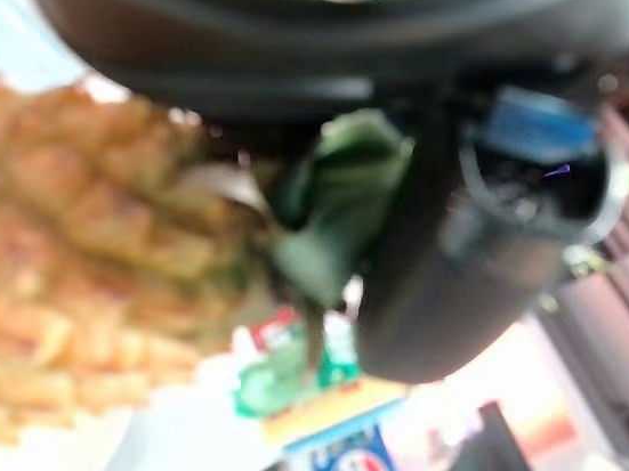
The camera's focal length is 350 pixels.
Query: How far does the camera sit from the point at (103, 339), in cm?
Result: 8.6 centimetres
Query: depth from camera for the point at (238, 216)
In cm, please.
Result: 8.8 centimetres
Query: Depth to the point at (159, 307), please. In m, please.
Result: 0.086 metres
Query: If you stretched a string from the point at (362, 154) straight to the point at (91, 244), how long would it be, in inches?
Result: 2.5 inches
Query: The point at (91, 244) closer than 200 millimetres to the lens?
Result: Yep
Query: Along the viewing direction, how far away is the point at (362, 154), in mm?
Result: 80 millimetres
